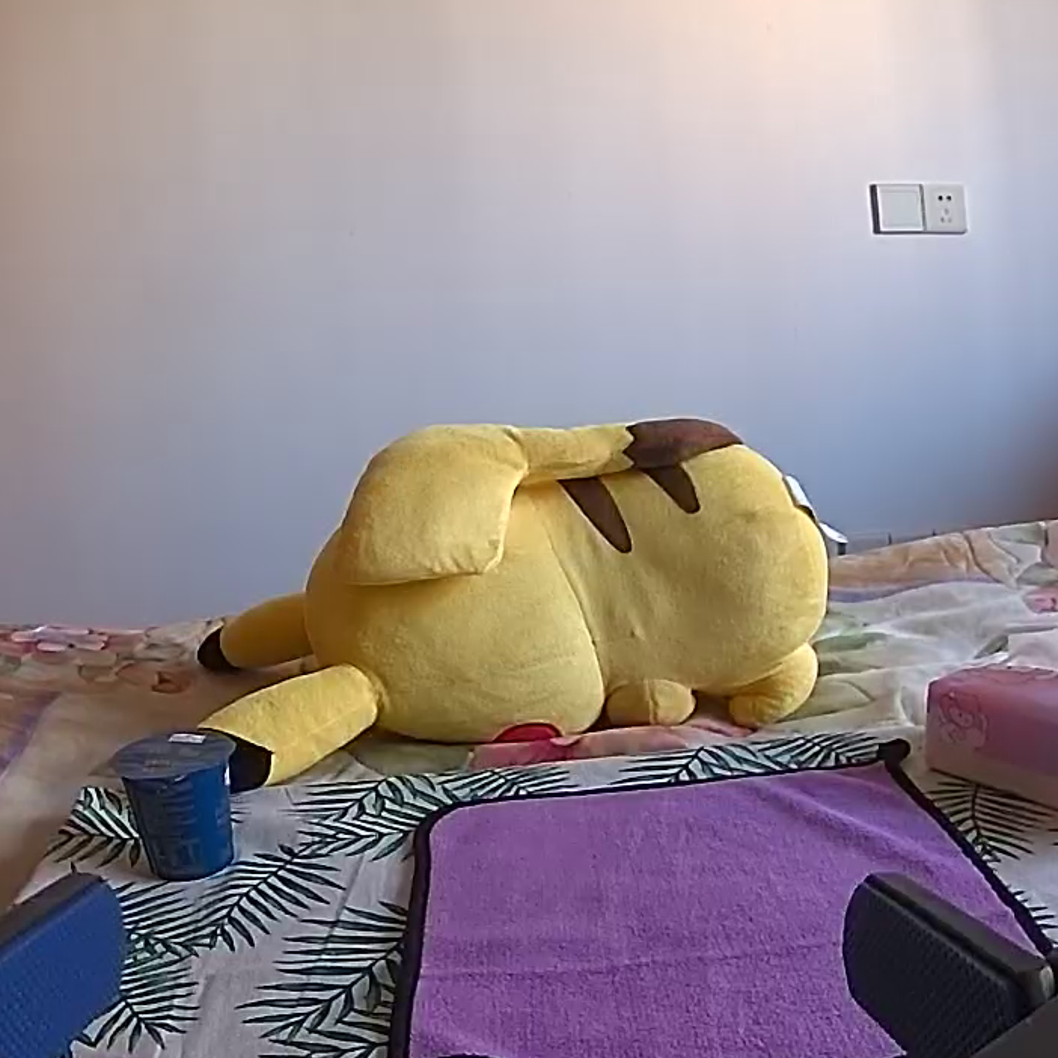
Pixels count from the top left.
With pixel rows counted downward from the top edge, which has the smaller row number, the blue cup or the yellow plush toy?
Options: the blue cup | the yellow plush toy
the yellow plush toy

Suppose another picture is butted against this photo's left edge. Is the blue cup nearer that shared border than the opposite edge?
Options: no | yes
yes

To lose sight of the blue cup as quickly as possible by panning, which way should the camera go, left or right?
Options: left | right
right

If a loop walks image rows from top to bottom, which of the blue cup or the yellow plush toy does it hit last?
Options: the yellow plush toy | the blue cup
the blue cup

